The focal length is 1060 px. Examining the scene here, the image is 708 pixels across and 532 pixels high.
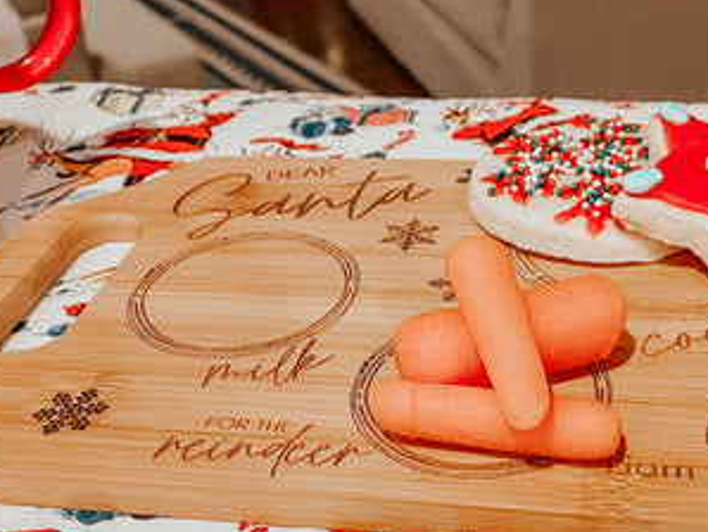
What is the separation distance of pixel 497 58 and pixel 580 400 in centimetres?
201

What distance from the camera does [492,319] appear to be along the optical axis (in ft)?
1.78

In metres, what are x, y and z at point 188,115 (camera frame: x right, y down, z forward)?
(-0.16, -0.15, 1.04)

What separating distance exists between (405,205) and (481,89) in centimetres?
187

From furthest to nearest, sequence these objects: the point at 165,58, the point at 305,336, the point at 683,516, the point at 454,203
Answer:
1. the point at 165,58
2. the point at 454,203
3. the point at 305,336
4. the point at 683,516

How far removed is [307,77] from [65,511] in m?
2.72

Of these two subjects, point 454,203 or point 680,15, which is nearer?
point 454,203

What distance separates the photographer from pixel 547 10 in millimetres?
2243

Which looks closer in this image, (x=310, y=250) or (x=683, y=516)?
(x=683, y=516)

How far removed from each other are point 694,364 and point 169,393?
303 millimetres

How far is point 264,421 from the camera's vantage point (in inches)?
23.1

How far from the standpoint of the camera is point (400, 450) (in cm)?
56

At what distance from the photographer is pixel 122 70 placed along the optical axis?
196cm

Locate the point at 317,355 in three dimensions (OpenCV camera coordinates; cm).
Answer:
(-2, 5, 63)

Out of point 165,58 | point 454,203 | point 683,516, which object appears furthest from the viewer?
point 165,58

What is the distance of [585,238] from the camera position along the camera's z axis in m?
0.69

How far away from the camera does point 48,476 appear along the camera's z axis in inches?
22.5

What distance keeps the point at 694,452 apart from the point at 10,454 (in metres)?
0.37

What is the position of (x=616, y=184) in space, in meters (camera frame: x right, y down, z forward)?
(0.18, -0.06, 0.71)

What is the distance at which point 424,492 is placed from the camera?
0.53m

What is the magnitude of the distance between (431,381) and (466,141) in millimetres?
409

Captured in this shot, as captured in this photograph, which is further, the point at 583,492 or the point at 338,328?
the point at 338,328

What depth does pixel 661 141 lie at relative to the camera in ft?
2.40
